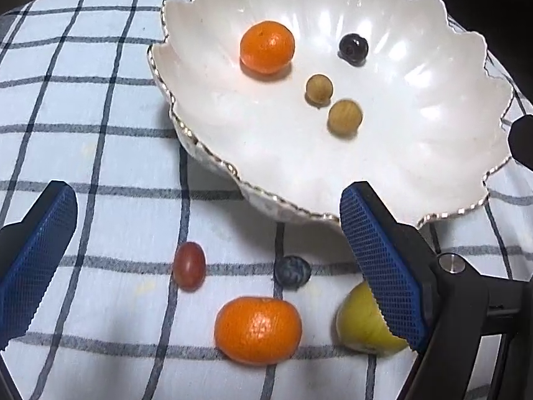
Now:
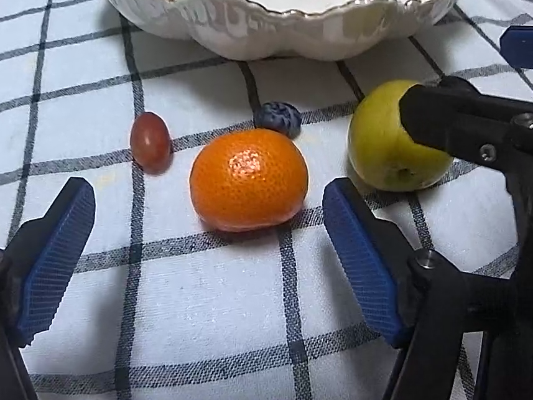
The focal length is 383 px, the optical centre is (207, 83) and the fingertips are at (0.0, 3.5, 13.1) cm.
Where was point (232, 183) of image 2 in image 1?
[247, 340]
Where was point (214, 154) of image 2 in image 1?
[237, 314]
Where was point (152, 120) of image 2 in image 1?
[194, 251]
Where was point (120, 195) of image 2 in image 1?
[156, 302]
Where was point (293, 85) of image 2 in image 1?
[314, 238]
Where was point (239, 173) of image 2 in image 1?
[251, 334]
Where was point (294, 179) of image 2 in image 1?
[288, 346]
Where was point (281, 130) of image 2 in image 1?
[293, 286]
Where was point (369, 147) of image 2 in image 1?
[349, 328]
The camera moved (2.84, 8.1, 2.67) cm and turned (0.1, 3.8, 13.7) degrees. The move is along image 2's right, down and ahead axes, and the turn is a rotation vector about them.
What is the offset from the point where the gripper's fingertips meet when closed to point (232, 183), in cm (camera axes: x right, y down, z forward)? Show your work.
In image 1: (247, 340)
Lens distortion: too large to triangulate
Depth ≈ 12.5 cm
Right of the camera = (x - centre x) · depth / focal length = (232 - 207) · 12.5 / 383 = 0.8 cm
Down from the camera = (y - centre y) · depth / focal length = (183 - 83) · 12.5 / 383 = 3.3 cm
From the fingertips = (right, down, depth) - fingertips = (0.8, 3.3, 12.5) - (0.0, 3.5, 13.1) = (0.8, -0.2, -0.6) cm
Between the fingers? yes
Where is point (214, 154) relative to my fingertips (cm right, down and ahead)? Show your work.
In image 1: (237, 314)
Lens distortion: too large to triangulate
Depth ≈ 13.3 cm
Right of the camera = (x - centre x) · depth / focal length = (214 - 207) · 13.3 / 383 = 0.2 cm
Down from the camera = (y - centre y) · depth / focal length = (154 - 83) · 13.3 / 383 = 2.5 cm
From the fingertips = (right, down, depth) - fingertips = (0.2, 2.5, 13.3) - (0.0, 3.5, 13.1) = (0.2, -1.0, 0.2) cm
Between the fingers? yes
